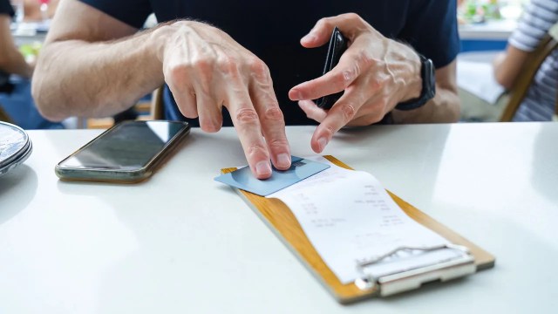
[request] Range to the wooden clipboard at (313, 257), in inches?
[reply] Roughly 21.2 in
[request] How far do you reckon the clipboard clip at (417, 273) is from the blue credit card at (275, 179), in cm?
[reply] Roughly 18.4 cm
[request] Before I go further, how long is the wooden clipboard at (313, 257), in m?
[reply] Roughly 0.204 m
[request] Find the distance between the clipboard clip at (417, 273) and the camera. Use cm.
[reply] Roughly 50.7 cm
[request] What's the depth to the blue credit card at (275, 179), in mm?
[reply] Roughly 656 mm
